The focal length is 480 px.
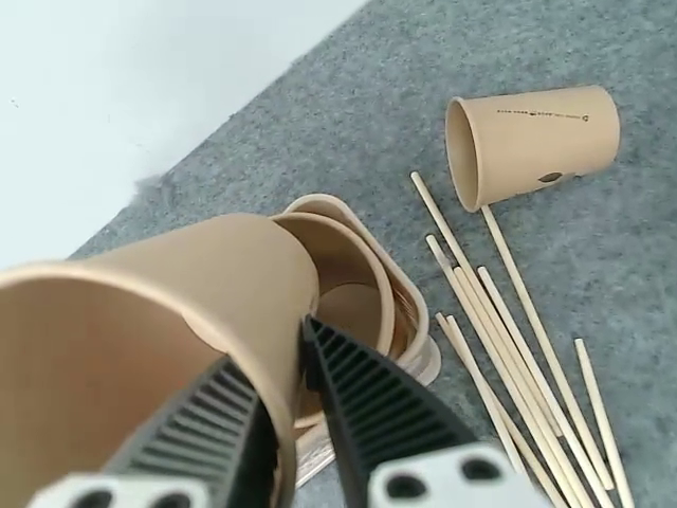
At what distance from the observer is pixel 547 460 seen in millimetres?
272

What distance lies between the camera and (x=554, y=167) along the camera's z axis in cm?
28.5

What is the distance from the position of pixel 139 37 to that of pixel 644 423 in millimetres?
394

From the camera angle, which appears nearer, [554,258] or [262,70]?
[554,258]

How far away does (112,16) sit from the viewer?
0.300 metres

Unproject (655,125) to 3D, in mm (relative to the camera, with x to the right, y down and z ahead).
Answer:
(213, -87, 320)

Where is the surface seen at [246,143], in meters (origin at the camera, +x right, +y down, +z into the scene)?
(-0.076, -0.095, 0.401)

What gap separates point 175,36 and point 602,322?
0.340 metres

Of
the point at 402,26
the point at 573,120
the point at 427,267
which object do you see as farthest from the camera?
the point at 402,26

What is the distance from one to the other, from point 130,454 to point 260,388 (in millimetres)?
26

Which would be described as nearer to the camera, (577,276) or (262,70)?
(577,276)

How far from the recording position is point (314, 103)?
396 mm

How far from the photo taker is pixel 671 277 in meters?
0.291

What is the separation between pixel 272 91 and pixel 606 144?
0.262 meters

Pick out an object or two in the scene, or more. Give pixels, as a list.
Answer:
- wooden basket (415, 319)
- paper cup (149, 319)

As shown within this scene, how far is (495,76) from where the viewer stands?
0.361 m

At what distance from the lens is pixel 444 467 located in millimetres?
74

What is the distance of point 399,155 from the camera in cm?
36.1
